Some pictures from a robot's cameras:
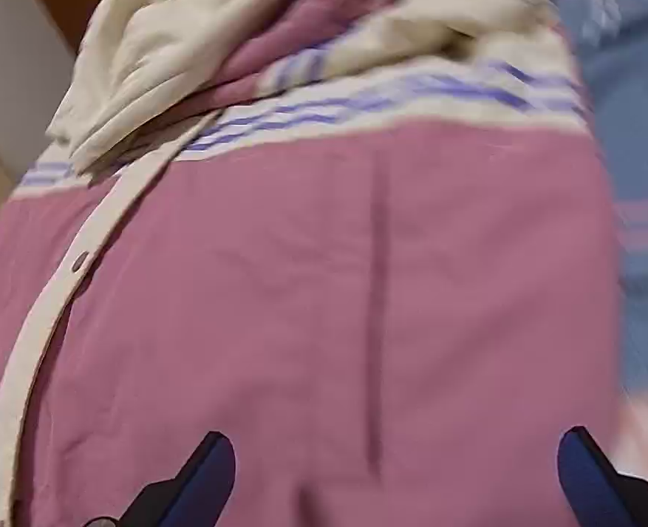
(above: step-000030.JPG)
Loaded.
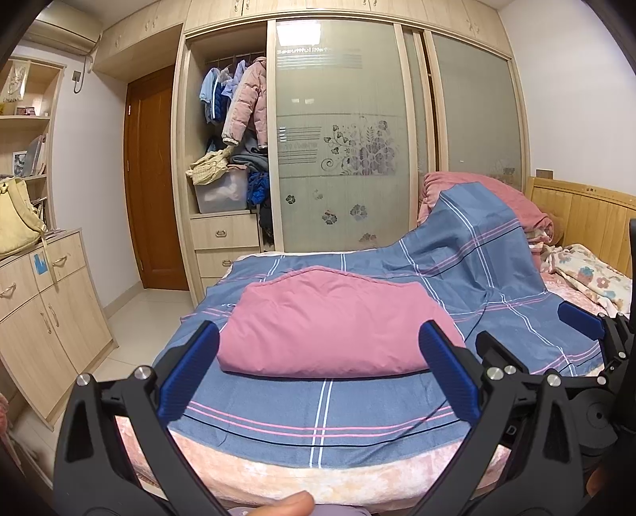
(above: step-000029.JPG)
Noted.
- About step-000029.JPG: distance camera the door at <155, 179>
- 167.1 centimetres.
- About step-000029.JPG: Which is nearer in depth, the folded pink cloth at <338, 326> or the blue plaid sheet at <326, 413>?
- The blue plaid sheet.
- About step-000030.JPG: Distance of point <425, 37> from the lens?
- 24.8 centimetres.
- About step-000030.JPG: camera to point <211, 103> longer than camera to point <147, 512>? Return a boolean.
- True
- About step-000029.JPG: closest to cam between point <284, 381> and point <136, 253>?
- Point <284, 381>.
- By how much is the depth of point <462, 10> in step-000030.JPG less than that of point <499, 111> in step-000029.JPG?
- 89.5 centimetres.
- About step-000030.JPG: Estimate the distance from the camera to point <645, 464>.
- 11.2 centimetres.
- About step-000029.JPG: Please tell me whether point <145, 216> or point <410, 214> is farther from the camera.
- Point <145, 216>.
